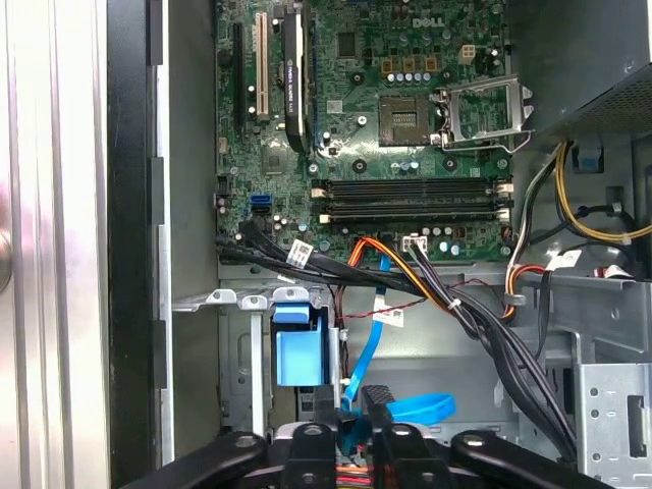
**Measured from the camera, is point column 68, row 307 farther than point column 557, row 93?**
yes

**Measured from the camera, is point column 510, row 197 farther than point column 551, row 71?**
yes

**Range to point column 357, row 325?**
13.9 in

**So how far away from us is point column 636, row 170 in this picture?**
13.6 in

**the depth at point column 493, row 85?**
12.8 in

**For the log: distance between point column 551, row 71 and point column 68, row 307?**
17.5 in

